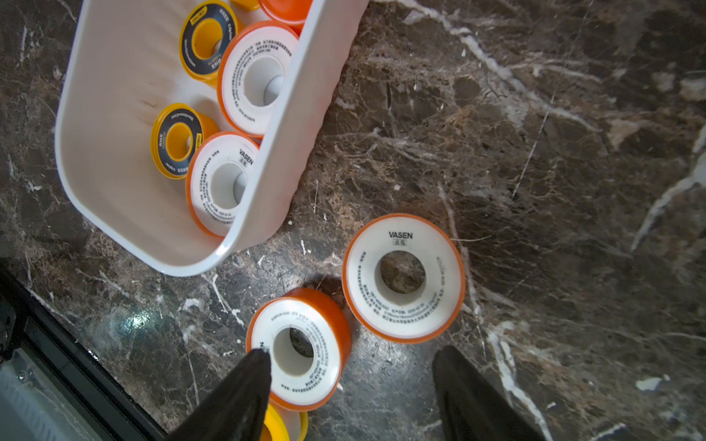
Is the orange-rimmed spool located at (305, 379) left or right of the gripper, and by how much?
left by 3.2 cm
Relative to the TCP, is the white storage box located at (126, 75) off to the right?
no
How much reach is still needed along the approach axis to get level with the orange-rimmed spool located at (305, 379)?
4.1 cm
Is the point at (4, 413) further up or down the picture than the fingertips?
down
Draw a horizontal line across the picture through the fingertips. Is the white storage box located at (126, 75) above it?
yes
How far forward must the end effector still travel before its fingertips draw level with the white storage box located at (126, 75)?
14.5 cm
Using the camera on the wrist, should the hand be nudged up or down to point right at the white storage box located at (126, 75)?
up
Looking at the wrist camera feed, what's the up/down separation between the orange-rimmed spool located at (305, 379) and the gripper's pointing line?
down by 7.7 cm
